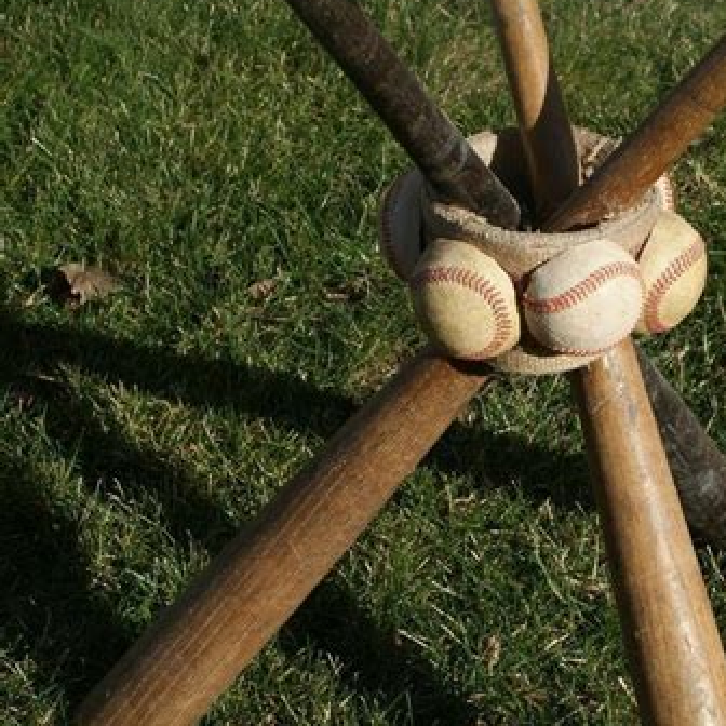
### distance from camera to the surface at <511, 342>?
5.3 ft

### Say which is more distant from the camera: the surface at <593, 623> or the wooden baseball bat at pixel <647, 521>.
the surface at <593, 623>

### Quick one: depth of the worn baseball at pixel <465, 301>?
5.2 ft

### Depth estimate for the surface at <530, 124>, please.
5.6 ft

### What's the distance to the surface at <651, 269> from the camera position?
5.4 ft

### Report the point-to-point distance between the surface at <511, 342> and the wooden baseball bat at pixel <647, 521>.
0.4 ft

